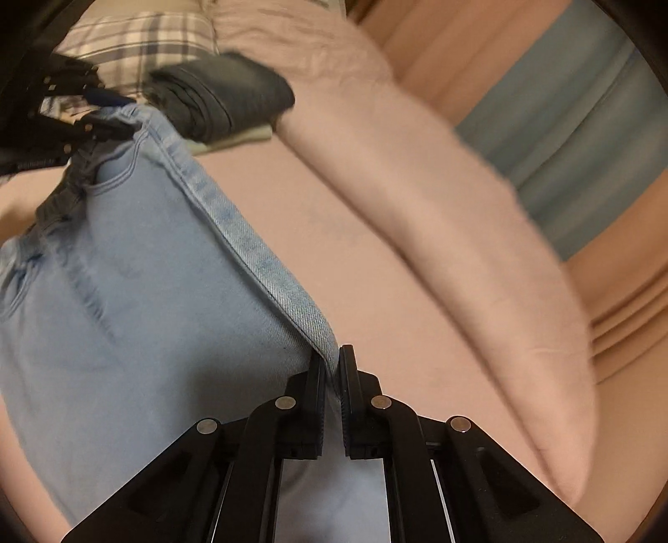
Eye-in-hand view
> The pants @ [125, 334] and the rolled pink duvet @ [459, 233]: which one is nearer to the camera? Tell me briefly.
The pants is closer to the camera.
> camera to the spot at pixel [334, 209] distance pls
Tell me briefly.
Close to 33.0cm.
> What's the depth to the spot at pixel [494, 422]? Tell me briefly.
Looks like 26.8cm.
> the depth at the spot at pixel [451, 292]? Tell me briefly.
30.2cm, roughly.
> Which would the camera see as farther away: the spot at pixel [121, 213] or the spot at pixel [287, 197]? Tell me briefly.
The spot at pixel [287, 197] is deeper.
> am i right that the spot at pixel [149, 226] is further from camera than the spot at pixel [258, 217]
No
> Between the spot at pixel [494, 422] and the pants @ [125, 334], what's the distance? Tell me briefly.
About 41.5cm.
